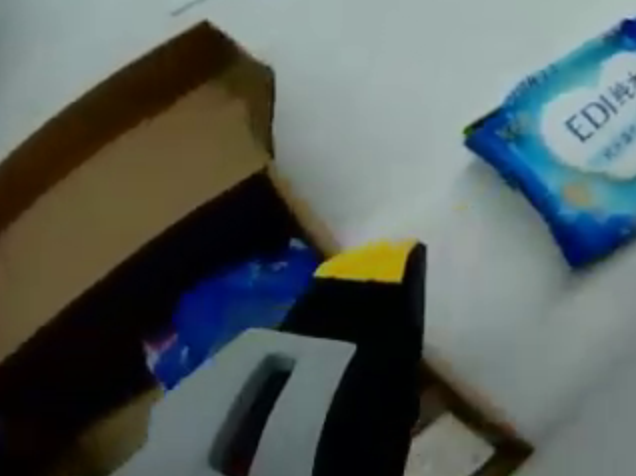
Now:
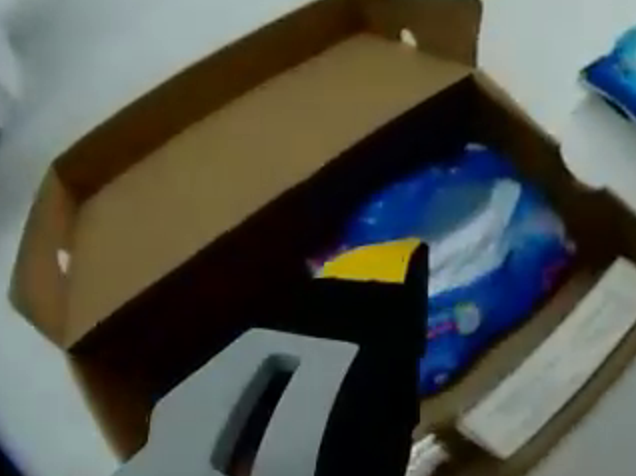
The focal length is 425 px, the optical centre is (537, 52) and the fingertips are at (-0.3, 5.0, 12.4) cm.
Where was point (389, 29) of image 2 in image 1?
[232, 78]
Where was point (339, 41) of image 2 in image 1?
[196, 85]
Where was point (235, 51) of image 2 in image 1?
[99, 95]
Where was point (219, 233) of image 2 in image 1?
[78, 293]
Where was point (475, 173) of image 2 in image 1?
[295, 275]
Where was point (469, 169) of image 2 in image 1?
[293, 267]
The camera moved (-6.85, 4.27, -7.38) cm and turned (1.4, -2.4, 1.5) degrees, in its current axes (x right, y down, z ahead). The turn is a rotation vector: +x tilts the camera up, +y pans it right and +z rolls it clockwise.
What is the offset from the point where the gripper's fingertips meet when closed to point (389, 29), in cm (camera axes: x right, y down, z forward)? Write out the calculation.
In image 1: (232, 78)
Lens distortion: too large to triangulate
Estimated depth ≈ 29.2 cm
Right of the camera ≈ -10.7 cm
Down from the camera ≈ -1.7 cm
Offset = (right, down, depth) - fingertips = (-10.7, -1.7, 29.2) - (-0.3, 5.0, 12.4) = (-10.4, -6.7, 16.8) cm
If I closed now, would that point be between the fingertips? no
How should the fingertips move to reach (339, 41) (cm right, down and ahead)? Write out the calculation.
In image 1: (196, 85)
Lens distortion: too large to triangulate
Estimated depth ≈ 31.2 cm
Right of the camera ≈ -15.8 cm
Down from the camera ≈ -0.9 cm
Offset = (right, down, depth) - fingertips = (-15.8, -0.9, 31.2) - (-0.3, 5.0, 12.4) = (-15.5, -5.9, 18.8) cm
If I closed now, would that point be between the fingertips? no
